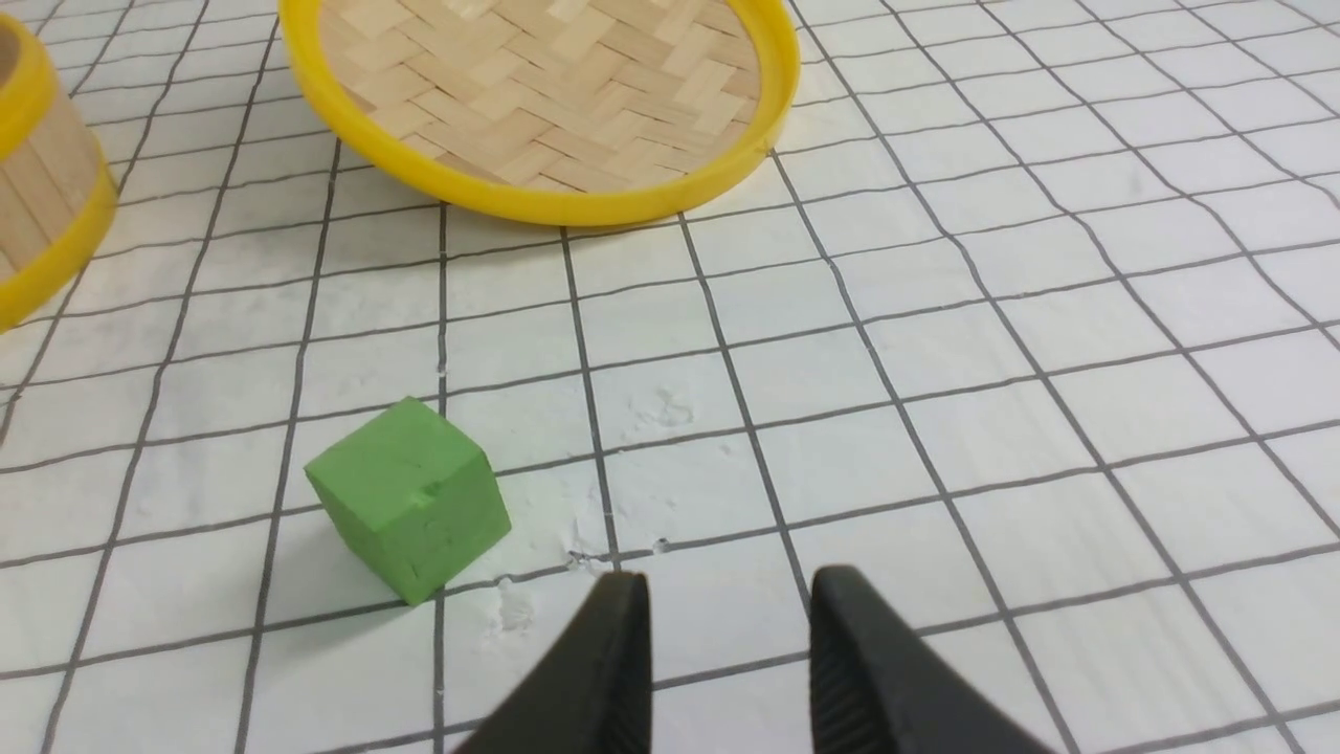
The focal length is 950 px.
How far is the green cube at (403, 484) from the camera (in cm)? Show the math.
Physical span ≈ 4.8 cm
Edge pixels: (358, 428), (469, 564)
Apparent span = sqrt((469 - 358)^2 + (564 - 428)^2) = 176 px
Distance = focal length * physical span / apparent span = 950 * 4.8 / 176 = 25.9 cm
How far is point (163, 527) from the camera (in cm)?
28.2
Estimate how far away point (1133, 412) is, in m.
0.290
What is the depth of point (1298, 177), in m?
0.373
